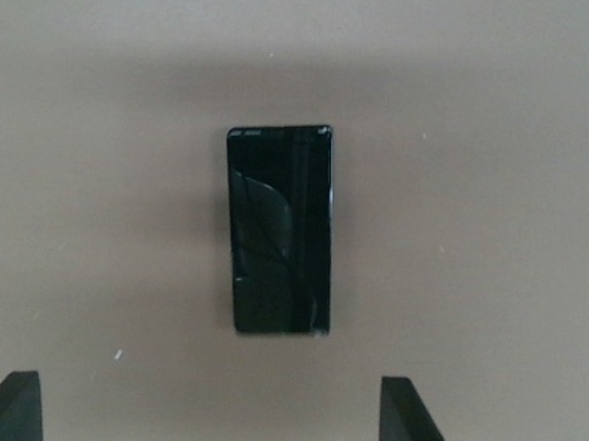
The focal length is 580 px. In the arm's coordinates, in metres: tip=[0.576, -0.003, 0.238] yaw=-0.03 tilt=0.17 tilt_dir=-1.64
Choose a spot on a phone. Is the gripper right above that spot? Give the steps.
Phone: pixel (278, 166)
Going straight down, the gripper lands at: (236, 172)
Error right in the image ≈ 0.028 m
Error up in the image ≈ 0.004 m
Image right, in the arm's axes = (cos(yaw), sin(yaw)) = (cos(-0.03), sin(-0.03)) = (1.000, -0.030)
Image up, in the arm's axes = (-sin(yaw), cos(yaw)) = (0.030, 1.000)
Move = error right * image right + error up * image up = 0.028 * (1.000, -0.030) + 0.004 * (0.030, 1.000) = (0.028, 0.003) m
Target = tip + move = (0.576, -0.003) + (0.028, 0.003) = (0.604, 0.000) m
Distance to move = sqrt(0.028^2 + 0.003^2) = 0.028 m
Lined up (within 0.02 m)? 0.028 >= 0.02, so no
